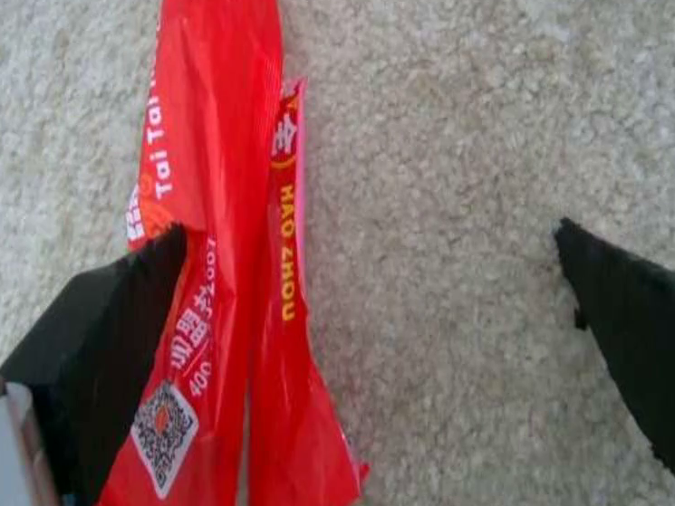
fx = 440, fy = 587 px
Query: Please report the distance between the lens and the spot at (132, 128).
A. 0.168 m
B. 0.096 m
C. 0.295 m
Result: A
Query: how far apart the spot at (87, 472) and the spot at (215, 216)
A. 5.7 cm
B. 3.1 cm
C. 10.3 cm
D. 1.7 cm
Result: A
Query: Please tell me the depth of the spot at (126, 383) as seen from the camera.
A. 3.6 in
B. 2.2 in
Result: A
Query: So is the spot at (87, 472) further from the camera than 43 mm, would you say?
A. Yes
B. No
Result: A
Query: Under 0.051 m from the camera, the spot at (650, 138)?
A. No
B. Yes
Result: A
